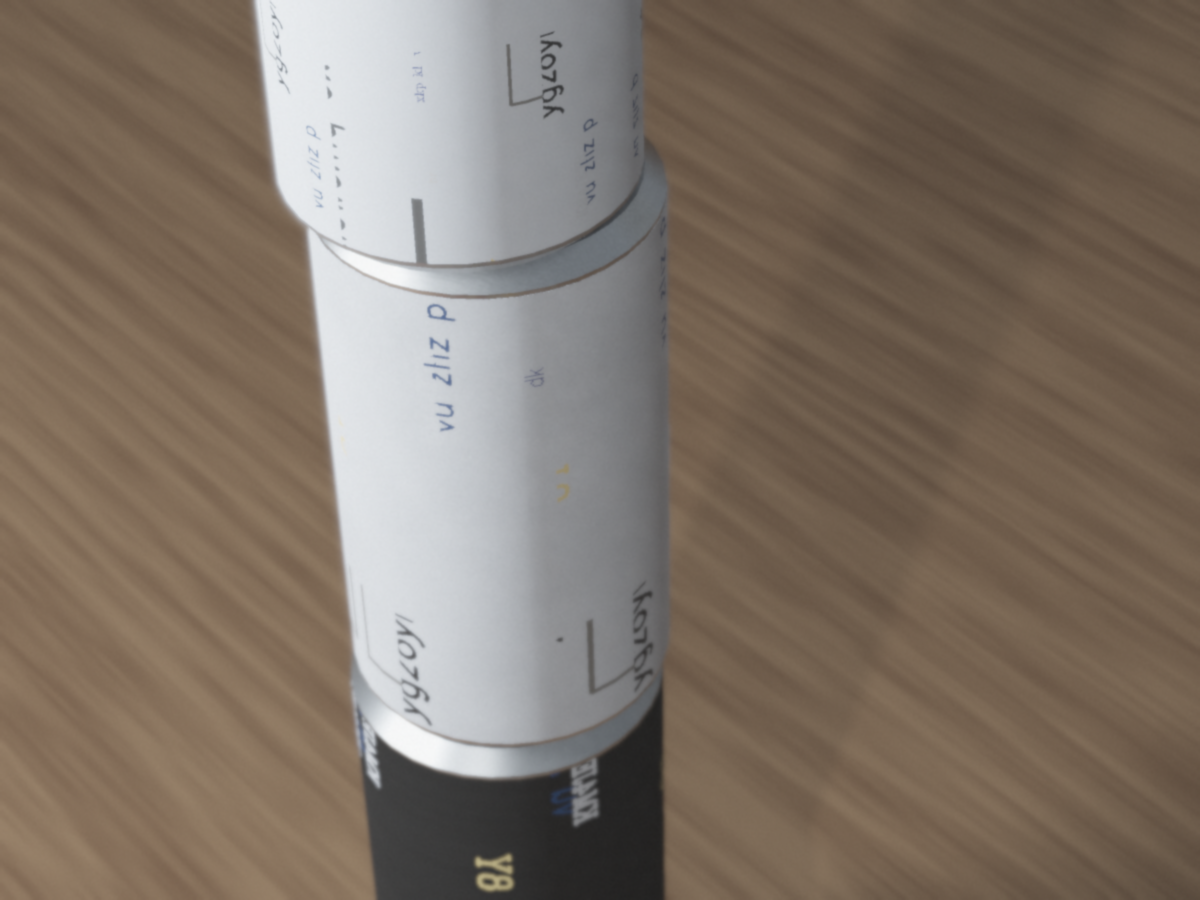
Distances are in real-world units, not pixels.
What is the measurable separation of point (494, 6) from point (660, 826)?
0.746 ft

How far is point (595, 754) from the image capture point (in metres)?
0.56

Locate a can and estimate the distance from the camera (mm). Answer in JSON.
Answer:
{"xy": [506, 477], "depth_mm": 506}

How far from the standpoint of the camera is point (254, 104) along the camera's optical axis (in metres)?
1.08

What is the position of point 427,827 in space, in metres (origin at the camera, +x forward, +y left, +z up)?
(0.574, 0.036, -0.079)

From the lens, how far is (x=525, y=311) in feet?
1.58

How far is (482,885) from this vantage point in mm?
580

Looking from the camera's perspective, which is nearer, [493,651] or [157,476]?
[493,651]

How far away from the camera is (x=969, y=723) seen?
82.4cm

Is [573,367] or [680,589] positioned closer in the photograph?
[573,367]

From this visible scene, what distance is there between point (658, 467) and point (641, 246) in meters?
0.06

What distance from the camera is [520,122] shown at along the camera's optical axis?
454 mm

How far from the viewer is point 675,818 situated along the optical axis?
79.8 cm

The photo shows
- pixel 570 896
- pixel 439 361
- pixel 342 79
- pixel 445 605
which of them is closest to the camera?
pixel 342 79

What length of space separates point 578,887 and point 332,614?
0.29 m

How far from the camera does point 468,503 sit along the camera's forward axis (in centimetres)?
51.0

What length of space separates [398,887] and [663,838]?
0.06 meters

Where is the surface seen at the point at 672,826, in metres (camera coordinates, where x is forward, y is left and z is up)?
(0.795, -0.021, -0.109)
